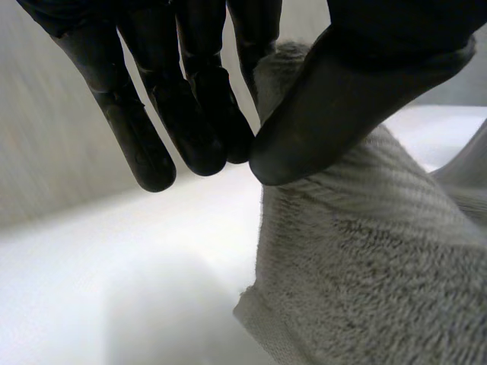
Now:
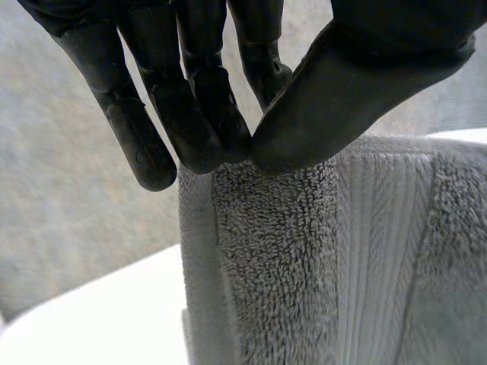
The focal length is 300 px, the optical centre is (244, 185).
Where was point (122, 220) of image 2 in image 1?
[22, 173]
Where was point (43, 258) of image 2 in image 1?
out of view
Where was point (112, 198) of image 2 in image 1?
[8, 145]
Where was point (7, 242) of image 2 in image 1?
out of view
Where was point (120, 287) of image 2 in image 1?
[8, 253]
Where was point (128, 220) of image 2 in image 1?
[31, 173]
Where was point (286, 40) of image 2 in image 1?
out of view
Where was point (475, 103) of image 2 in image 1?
[471, 78]
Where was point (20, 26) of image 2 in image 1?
out of view
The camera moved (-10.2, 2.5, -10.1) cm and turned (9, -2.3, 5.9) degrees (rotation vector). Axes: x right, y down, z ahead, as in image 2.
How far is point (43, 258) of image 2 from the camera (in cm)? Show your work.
Same point in image 1: out of view, so can't triangulate
Depth by eye ≈ 55.9 cm
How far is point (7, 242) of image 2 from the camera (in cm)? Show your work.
Same point in image 1: out of view, so can't triangulate
Depth by eye ≈ 53.5 cm
